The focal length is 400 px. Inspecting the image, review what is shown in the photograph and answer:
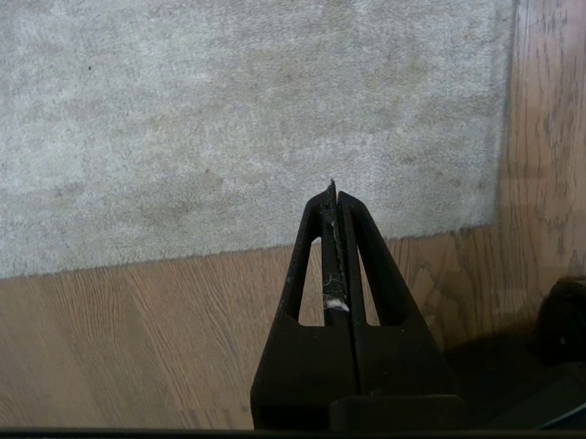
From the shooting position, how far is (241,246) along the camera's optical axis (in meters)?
0.50

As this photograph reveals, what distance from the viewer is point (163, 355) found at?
600 millimetres

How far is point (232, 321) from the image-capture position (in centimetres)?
56.4

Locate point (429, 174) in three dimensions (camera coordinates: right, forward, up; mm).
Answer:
(156, 449, 51)

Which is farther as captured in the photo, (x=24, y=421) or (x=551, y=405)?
(x=24, y=421)

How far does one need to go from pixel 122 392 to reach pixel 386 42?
0.65 meters

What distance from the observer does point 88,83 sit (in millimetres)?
433

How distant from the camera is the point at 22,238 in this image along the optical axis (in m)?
0.53

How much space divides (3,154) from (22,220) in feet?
0.29

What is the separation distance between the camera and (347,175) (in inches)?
18.07

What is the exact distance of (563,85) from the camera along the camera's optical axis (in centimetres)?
41.7

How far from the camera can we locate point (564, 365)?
0.35 metres

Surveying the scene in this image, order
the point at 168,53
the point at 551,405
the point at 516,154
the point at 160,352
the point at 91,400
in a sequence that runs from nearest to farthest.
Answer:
the point at 551,405 < the point at 168,53 < the point at 516,154 < the point at 160,352 < the point at 91,400

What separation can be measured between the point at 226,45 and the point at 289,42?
0.214 feet

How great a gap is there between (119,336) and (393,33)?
551 mm

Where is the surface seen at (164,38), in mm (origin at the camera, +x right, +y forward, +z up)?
(-133, 411, 187)

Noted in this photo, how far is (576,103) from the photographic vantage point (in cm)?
42.4

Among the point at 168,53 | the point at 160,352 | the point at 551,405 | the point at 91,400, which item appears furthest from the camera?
the point at 91,400

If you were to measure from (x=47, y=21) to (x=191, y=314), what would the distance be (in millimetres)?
389

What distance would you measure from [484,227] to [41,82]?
54.4cm

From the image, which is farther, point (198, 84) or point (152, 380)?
point (152, 380)

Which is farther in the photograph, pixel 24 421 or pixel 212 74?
pixel 24 421

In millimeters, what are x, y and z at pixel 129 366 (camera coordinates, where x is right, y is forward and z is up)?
(-258, 619, -233)
